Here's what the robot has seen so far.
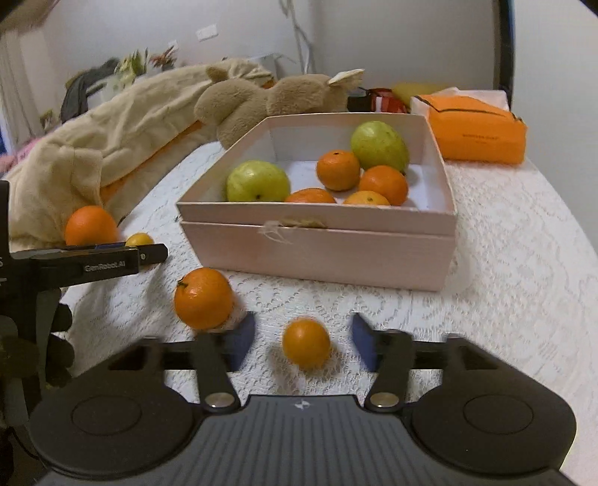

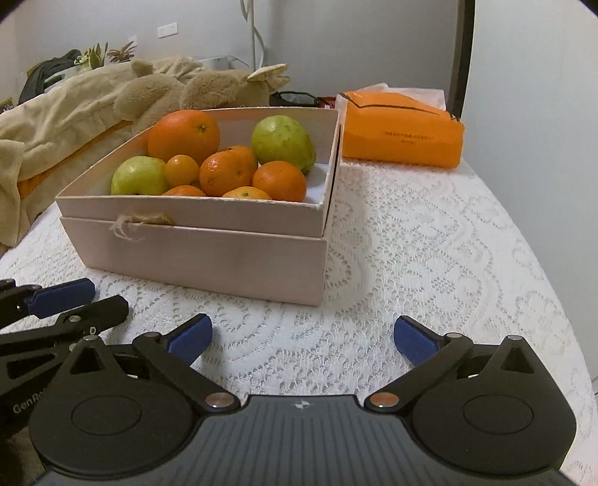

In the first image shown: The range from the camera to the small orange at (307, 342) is 13.3cm.
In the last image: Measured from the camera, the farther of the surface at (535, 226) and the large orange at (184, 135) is the surface at (535, 226).
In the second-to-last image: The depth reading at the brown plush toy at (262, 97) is 35.6cm.
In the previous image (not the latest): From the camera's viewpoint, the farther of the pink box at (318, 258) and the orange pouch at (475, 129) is the orange pouch.
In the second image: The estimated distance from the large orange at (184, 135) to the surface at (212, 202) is 13.6cm.
